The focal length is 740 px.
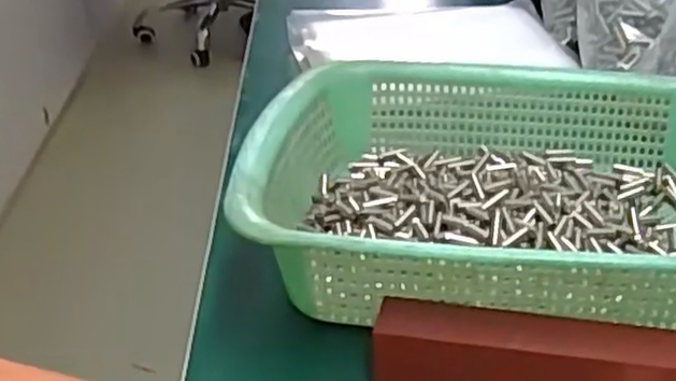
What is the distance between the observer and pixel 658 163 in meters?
0.497

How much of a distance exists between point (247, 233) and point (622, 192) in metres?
0.263

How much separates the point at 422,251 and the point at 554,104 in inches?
8.98

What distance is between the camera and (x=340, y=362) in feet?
1.288

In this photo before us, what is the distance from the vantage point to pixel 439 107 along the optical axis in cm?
65.8

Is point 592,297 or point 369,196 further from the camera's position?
point 369,196

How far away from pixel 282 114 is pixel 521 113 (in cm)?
17.3

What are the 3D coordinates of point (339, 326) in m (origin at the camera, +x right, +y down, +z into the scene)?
(0.002, 0.071, 0.397)

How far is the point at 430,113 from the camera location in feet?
2.171

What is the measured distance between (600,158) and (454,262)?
0.728ft

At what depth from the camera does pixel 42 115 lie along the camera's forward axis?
2.351 meters

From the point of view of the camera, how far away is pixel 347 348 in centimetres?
39.4

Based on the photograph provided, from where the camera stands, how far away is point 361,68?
51.6 centimetres

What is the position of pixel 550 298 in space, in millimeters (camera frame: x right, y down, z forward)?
(102, 53, 348)

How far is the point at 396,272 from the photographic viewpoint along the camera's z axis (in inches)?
14.09

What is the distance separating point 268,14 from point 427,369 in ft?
1.804

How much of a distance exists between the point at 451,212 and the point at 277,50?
372 millimetres

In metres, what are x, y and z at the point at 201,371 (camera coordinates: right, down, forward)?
(-0.067, 0.093, 0.407)

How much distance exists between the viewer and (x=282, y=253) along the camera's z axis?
36.8 cm

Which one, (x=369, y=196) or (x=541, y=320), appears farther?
(x=369, y=196)
